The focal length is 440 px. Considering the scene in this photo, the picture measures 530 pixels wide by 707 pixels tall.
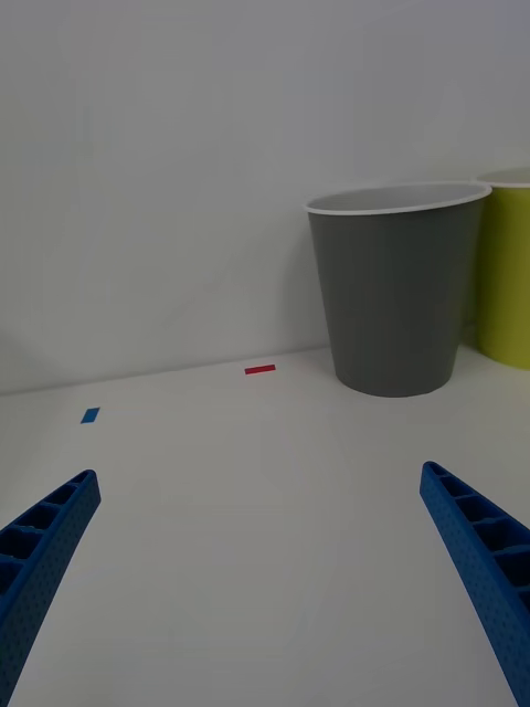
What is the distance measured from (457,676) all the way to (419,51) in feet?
2.082

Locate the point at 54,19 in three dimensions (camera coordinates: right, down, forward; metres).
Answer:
(-0.237, -0.381, 0.488)

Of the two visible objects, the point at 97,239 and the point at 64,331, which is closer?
the point at 97,239

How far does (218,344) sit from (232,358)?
0.033 m

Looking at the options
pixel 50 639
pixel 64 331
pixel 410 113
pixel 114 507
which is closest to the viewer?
pixel 50 639

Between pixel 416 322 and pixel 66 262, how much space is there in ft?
1.541

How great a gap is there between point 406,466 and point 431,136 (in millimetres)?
436

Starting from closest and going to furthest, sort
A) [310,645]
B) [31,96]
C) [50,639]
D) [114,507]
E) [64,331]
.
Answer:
[310,645] → [50,639] → [114,507] → [31,96] → [64,331]

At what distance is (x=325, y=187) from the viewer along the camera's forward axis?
23.19 inches

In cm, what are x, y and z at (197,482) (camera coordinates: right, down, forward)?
(-6.7, 12.9, 44.1)

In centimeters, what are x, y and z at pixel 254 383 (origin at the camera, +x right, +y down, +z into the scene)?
(-1.3, 4.0, 61.1)

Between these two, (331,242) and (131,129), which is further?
(131,129)

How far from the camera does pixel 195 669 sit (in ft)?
0.907

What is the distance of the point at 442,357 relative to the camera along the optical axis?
0.513m

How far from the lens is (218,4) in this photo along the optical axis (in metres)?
0.494

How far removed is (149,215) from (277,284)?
0.201m

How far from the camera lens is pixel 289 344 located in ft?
2.233

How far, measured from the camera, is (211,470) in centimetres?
45.5

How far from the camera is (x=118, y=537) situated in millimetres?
385

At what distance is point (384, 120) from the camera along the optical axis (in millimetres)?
561

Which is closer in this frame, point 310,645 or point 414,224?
point 310,645

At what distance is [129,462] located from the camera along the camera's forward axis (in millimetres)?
484

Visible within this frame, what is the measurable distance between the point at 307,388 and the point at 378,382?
0.316 feet
